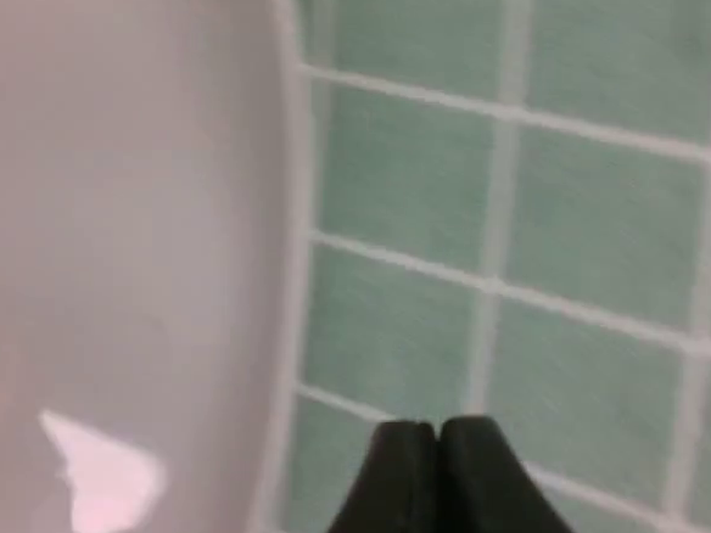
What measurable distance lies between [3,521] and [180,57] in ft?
0.499

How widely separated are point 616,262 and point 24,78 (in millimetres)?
171

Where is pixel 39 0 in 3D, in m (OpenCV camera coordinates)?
(-0.087, -0.073, 0.305)

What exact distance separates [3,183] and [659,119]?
185mm

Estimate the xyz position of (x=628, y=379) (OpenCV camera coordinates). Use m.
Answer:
(0.064, 0.027, 0.260)

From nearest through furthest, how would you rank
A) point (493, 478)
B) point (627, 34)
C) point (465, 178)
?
point (493, 478)
point (627, 34)
point (465, 178)

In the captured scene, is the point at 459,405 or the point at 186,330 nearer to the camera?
the point at 459,405

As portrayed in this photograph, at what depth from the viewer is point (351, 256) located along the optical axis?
0.284 m

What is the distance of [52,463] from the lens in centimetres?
32.7

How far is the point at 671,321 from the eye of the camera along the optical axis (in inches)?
9.99

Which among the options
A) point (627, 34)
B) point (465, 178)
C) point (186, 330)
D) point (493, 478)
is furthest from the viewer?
point (186, 330)

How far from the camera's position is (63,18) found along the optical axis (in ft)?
0.993

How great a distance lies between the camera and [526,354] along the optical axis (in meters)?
0.269

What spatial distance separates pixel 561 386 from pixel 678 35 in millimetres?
87

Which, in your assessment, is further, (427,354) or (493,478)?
(427,354)

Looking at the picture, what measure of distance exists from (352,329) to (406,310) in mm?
16

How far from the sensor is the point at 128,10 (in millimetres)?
293

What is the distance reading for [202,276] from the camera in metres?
0.297

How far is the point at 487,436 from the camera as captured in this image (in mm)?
110

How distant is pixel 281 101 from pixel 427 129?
0.135 feet

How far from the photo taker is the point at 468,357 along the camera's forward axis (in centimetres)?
27.5

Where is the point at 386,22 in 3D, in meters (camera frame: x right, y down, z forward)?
(0.008, -0.061, 0.272)
